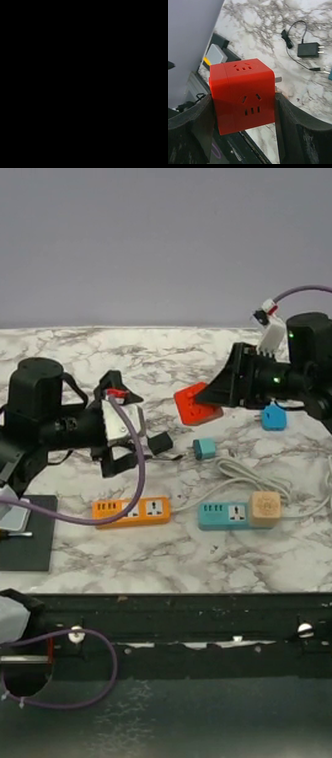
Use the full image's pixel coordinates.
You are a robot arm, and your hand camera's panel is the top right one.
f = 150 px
From this vantage point, how far off is the red cube at pixel column 242, row 86? No need to be exact. Write numbers in words.
thirteen centimetres
How wide is the red cube at pixel column 242, row 86, for grasping purposes? No need to be exact. Write numbers in words.
six centimetres
